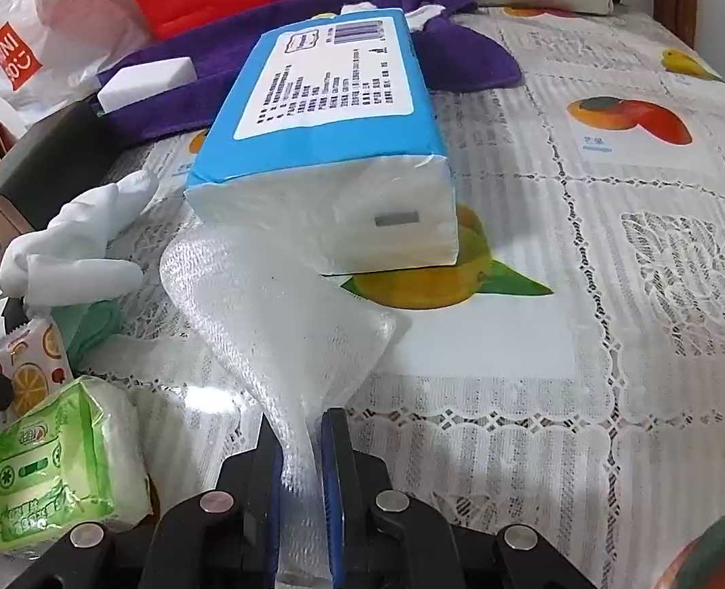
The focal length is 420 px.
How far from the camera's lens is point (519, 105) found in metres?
0.222

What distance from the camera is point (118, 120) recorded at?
261mm

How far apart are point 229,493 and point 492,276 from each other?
11.8cm

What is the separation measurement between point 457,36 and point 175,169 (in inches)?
8.11

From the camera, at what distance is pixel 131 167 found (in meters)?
0.269

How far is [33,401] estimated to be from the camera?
0.443 ft

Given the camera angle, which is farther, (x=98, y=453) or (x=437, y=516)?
(x=98, y=453)

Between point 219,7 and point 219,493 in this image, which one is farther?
point 219,7

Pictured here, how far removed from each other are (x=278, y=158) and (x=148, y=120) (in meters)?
0.210

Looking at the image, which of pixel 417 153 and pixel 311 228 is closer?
pixel 417 153

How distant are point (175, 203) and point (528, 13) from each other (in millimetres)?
389

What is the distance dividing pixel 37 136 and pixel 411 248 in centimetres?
27.6

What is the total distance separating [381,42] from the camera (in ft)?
0.548

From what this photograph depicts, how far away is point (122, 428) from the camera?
0.121m

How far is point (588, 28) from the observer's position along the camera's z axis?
0.989 ft

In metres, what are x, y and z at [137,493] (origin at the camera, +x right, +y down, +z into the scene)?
(-0.070, 0.064, 0.109)

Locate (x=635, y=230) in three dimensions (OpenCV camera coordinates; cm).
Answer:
(12.0, -2.9, 15.3)

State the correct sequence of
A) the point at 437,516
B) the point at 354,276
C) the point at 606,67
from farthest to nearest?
the point at 606,67 > the point at 354,276 > the point at 437,516

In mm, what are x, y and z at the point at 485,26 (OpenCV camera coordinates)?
(122, -246, 316)

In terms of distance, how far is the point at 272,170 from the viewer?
0.406 ft

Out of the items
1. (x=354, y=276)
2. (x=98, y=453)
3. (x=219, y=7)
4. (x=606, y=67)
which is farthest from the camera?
(x=219, y=7)

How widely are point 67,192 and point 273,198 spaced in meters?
0.205

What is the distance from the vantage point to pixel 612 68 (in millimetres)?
245
